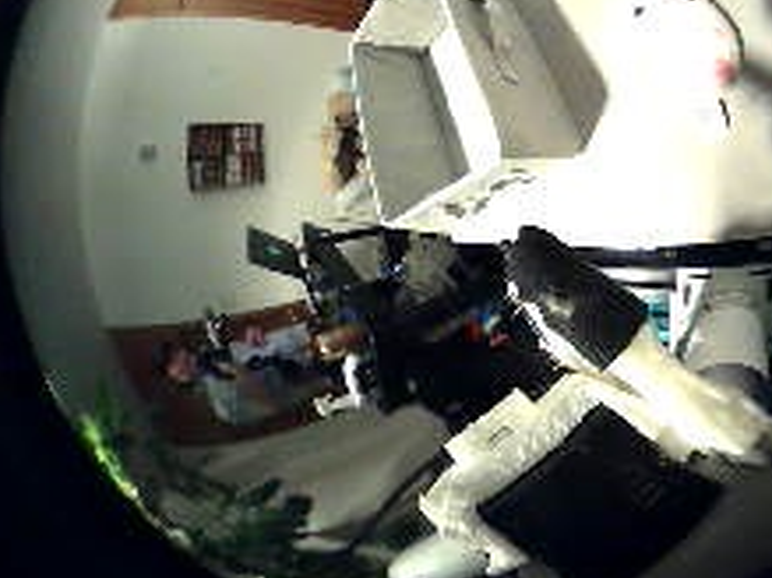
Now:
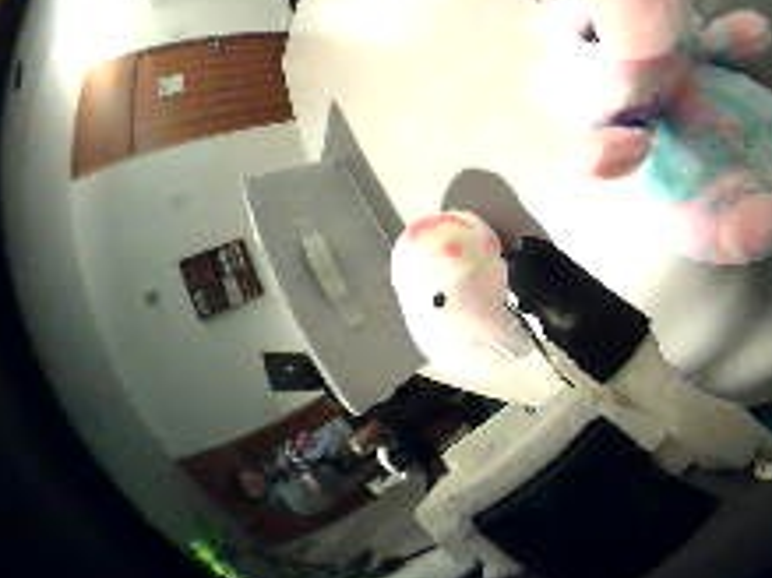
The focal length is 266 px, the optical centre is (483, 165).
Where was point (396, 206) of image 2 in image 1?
[569, 11]
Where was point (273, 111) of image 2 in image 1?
[333, 16]
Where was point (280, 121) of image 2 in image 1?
[337, 28]
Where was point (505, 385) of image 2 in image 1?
[630, 219]
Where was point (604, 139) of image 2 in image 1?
moved
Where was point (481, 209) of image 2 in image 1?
hidden
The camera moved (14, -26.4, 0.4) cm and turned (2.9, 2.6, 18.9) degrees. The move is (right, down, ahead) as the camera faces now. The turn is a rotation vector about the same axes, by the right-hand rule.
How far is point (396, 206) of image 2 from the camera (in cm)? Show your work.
In image 1: (569, 11)
Lens distortion: too large to triangulate
Depth ≈ 32.6 cm
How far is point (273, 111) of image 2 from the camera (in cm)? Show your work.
In image 1: (333, 16)
Lens distortion: too large to triangulate
Depth ≈ 234.8 cm
